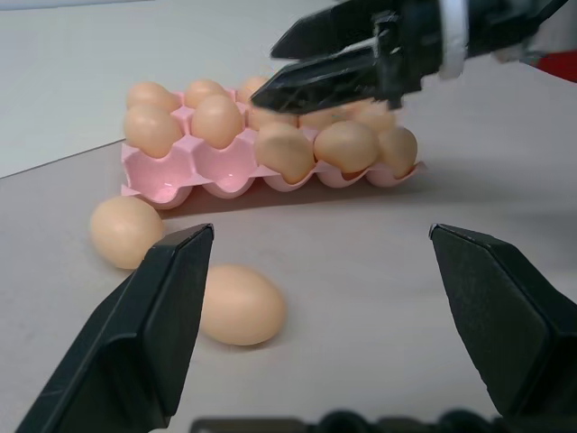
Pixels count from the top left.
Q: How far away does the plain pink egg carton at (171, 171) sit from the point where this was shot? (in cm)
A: 25.8 cm.
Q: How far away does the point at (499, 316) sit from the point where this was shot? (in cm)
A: 7.3 cm.
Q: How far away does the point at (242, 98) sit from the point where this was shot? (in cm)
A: 31.2 cm.
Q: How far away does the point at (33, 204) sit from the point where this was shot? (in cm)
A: 24.3 cm.
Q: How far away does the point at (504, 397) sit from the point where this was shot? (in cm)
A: 7.1 cm.
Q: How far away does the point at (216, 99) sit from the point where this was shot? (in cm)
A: 27.7 cm.
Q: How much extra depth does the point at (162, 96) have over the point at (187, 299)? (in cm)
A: 21.6 cm.
